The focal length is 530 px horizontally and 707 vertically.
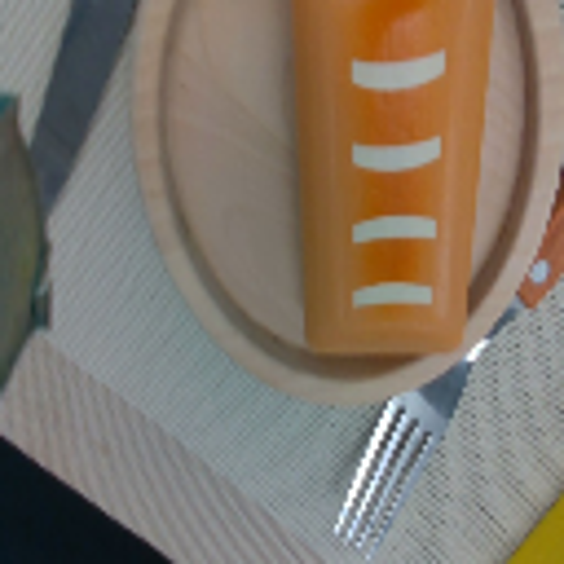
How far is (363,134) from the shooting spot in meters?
0.132

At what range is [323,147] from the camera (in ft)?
0.450

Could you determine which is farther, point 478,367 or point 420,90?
point 478,367

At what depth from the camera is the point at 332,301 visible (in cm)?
15.2

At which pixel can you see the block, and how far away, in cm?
(398, 156), 13.3 cm

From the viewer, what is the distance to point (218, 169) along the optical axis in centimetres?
15.6

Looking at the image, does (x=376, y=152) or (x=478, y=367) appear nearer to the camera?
(x=376, y=152)

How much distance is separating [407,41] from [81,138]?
0.093 m

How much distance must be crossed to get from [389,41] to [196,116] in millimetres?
56

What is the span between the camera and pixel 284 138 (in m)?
0.153

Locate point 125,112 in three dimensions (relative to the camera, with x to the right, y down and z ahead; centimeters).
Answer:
(-4.5, -3.8, 15.5)

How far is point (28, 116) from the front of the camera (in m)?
0.153

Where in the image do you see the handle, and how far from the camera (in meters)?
(539, 279), 0.169 meters

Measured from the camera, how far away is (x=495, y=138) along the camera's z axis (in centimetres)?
15.5

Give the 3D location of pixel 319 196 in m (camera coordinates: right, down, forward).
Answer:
(0.010, -0.018, 0.143)

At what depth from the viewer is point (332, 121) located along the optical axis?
0.133 meters

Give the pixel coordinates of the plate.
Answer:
[209, 244]
